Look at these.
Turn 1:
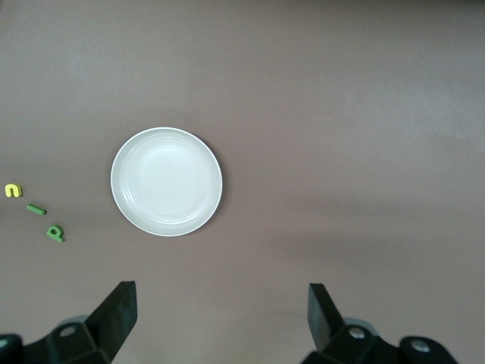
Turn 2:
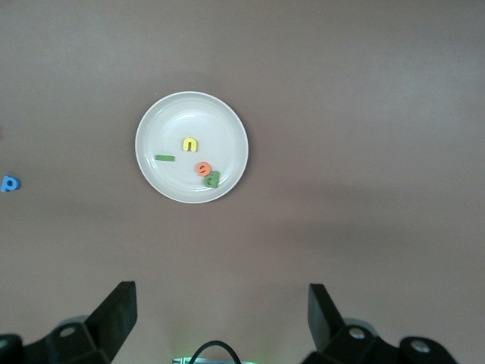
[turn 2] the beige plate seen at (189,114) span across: 0.200 m.
